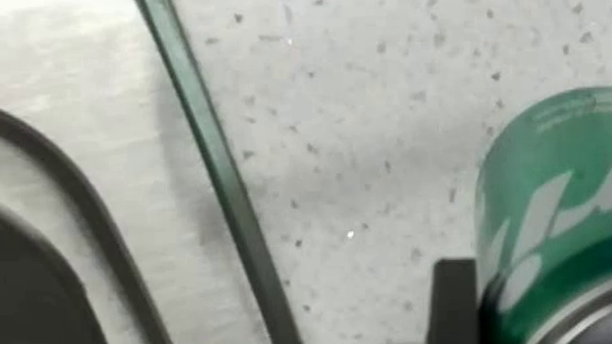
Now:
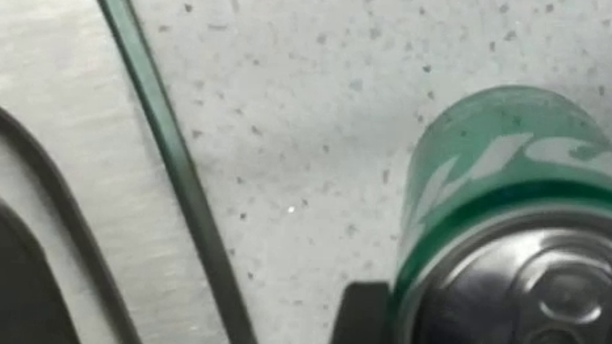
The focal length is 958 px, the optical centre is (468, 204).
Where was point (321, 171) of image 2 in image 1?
[382, 191]
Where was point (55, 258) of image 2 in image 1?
[96, 294]
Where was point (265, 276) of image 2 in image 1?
[323, 308]
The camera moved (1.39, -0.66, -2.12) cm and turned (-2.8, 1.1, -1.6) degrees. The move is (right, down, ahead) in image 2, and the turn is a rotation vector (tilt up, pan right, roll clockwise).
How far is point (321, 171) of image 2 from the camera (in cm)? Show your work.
Match in image 1: (382, 191)
Lens distortion: small
Without the rotation = (382, 191) rotated by (2.8, -1.1, 1.6) degrees = (364, 141)
Parallax in x = 364 − 321 = 43 px
Pixels from centre = 364 − 468 = -104 px
Depth = (focal length × move right − pixels from centre × move ahead) / parallax = (958 × 1.39 − (-104) × (-2.12)) / 43 = (1331.62 − 220.48) / 43 = 1111.14 / 43 = 25.8 cm
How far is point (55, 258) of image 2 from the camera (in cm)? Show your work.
Match in image 1: (96, 294)
Lens distortion: small
Without the rotation = (96, 294) rotated by (2.8, -1.1, 1.6) degrees = (74, 237)
Parallax in y = 237 − 258 = -21 px
Pixels from centre = 237 − 204 = 33 px
Depth = (focal length × move down − pixels from centre × move ahead) / parallax = (958 × (-0.66) − 33 × (-2.12)) / (-21) = (-632.28 − (-69.96)) / (-21) = -562.32 / (-21) = 26.8 cm
